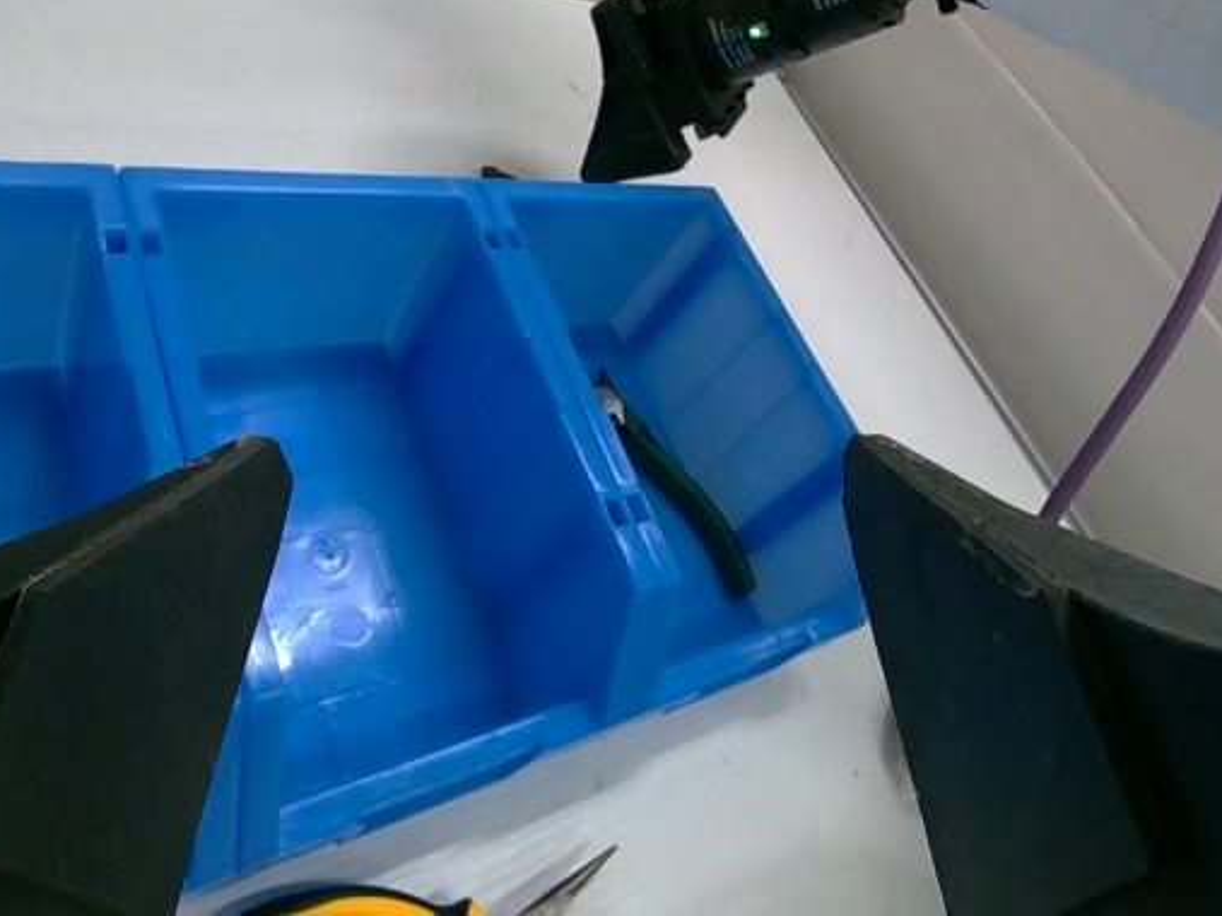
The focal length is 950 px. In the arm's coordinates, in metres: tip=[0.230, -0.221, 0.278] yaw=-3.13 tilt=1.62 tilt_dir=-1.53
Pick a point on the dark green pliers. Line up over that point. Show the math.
Dark green pliers: pixel (680, 488)
Going straight down, the gripper lands at: (277, 794)
Gap right in the image ≈ 0.189 m
Gap up in the image ≈ 0.202 m
Image right, in the arm's axes = (cos(yaw), sin(yaw)) = (cos(-3.13), sin(-3.13)) = (-1.000, -0.012)
Image up, in the arm's axes = (-sin(yaw), cos(yaw)) = (0.012, -1.000)
Move = gap right × image right + gap up × image up = 0.189 × (-1.000, -0.012) + 0.202 × (0.012, -1.000) = (-0.187, -0.204) m
Target = tip + move = (0.230, -0.221) + (-0.187, -0.204) = (0.043, -0.425) m
Length of the move = √((-0.187)² + (-0.204)²) = 0.277 m
Lined up before moving (within 0.02 m)? 0.277 ≥ 0.02, so no
